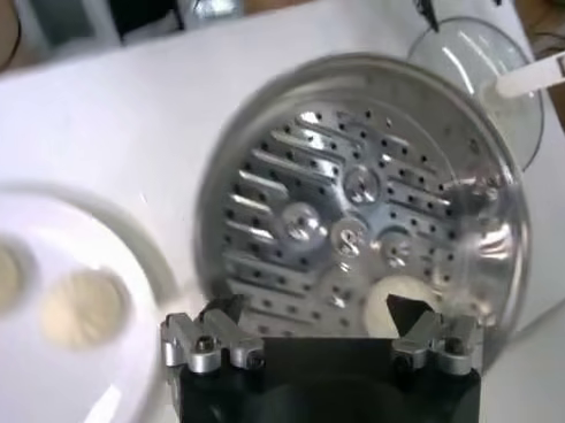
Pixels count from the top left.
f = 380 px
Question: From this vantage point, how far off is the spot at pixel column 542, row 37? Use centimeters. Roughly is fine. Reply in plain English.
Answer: The spot at pixel column 542, row 37 sits 137 centimeters from the camera.

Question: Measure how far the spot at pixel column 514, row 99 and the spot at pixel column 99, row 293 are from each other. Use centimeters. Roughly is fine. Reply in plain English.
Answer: The actual distance between the spot at pixel column 514, row 99 and the spot at pixel column 99, row 293 is close to 71 centimeters.

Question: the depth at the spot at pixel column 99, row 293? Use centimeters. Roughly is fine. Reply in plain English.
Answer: The spot at pixel column 99, row 293 sits 42 centimeters from the camera.

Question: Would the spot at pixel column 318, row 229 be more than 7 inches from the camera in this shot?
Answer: Yes.

